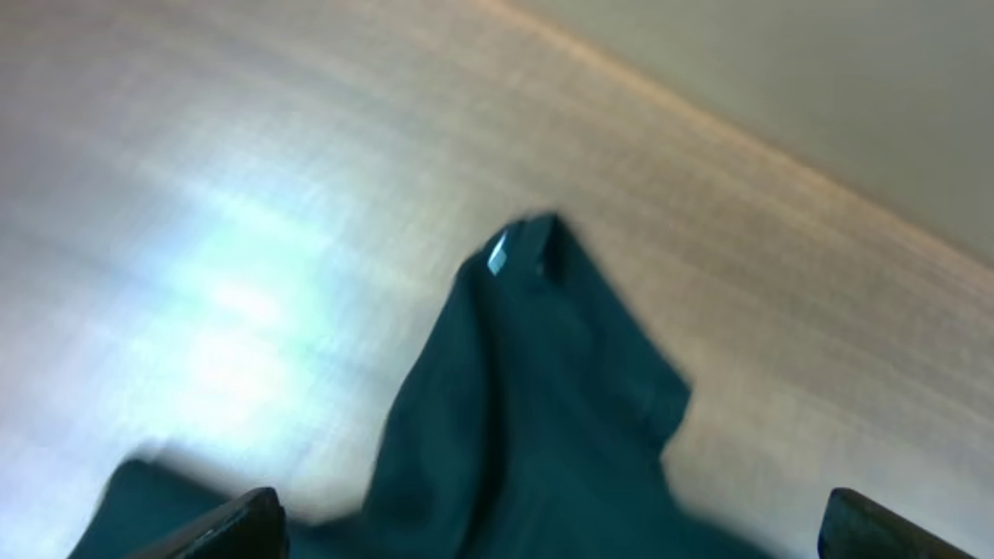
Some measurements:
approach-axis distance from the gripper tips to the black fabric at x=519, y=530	139 mm
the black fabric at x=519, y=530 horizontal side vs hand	left
